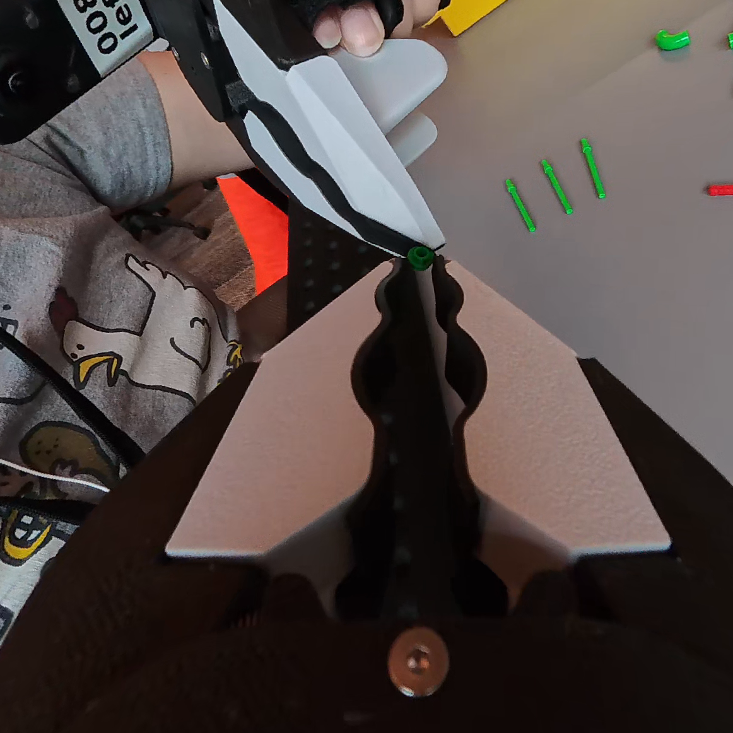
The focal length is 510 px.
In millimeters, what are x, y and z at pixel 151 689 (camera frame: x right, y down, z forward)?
(-19, 30, 55)

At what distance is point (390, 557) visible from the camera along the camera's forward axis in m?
0.23

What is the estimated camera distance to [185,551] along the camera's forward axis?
71 mm

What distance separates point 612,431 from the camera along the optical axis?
0.257 ft

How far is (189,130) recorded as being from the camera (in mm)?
420

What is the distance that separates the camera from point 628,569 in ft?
0.20

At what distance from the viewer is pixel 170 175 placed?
1.438ft

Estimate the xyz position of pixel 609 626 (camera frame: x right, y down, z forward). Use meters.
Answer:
(0.026, 0.027, 0.054)

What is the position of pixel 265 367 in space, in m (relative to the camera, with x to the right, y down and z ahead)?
(-0.018, -0.001, 0.098)

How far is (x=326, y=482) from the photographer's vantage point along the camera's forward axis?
0.08m

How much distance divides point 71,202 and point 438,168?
10.50 inches

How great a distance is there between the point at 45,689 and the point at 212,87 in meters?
0.20

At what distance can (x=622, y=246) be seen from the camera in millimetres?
234

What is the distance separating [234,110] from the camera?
0.20m
